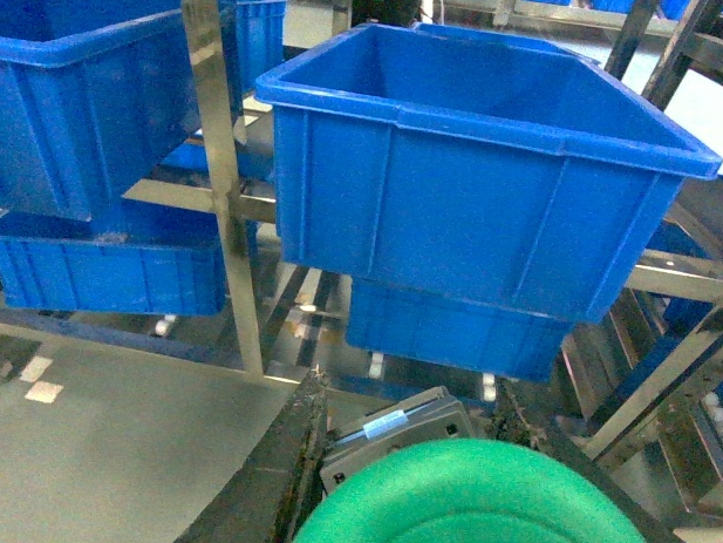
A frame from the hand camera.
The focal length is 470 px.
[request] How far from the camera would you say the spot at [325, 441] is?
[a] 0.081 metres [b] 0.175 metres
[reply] a
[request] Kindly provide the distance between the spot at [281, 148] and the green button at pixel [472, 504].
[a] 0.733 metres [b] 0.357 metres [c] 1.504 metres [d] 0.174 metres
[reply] b
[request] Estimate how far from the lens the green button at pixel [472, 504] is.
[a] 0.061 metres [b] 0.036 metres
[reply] a
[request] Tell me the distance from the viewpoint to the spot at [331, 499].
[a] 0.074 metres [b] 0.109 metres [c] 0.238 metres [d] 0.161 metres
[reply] a
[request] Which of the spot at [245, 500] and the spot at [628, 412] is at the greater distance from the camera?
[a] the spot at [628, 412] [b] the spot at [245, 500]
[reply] a
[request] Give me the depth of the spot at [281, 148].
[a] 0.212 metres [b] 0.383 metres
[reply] b
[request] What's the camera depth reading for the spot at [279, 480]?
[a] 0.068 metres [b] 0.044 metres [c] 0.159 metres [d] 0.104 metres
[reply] a
